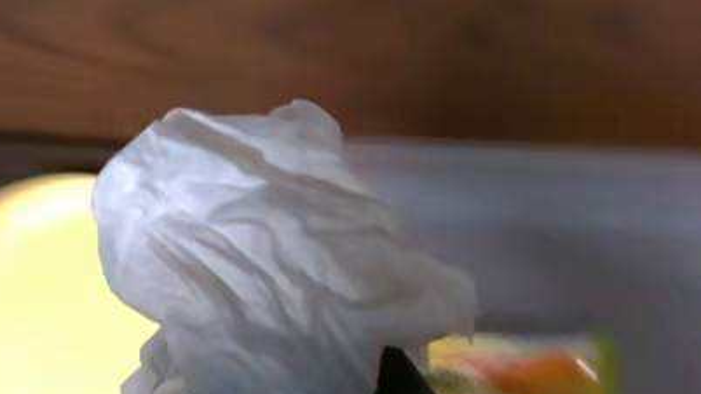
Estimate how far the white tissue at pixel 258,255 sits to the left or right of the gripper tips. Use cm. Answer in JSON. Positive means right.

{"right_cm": -0.6}

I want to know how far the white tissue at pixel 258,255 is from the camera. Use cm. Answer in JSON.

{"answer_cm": 8.0}

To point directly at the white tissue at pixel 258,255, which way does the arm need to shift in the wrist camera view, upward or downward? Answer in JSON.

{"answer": "up"}

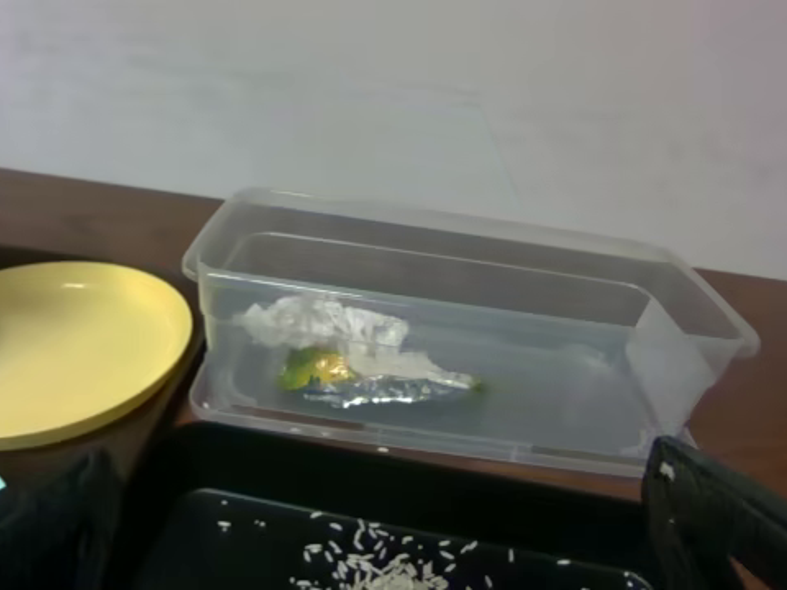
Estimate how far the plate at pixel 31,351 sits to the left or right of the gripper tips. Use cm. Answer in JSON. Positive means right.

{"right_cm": -22.6}

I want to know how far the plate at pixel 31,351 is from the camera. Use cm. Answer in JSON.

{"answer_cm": 35.0}

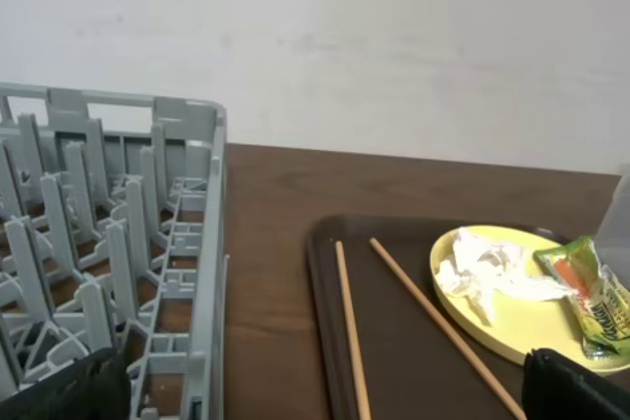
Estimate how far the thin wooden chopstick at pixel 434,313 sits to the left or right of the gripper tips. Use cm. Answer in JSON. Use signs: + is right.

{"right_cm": 9.1}

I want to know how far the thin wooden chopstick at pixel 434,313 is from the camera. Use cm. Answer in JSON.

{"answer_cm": 35.5}

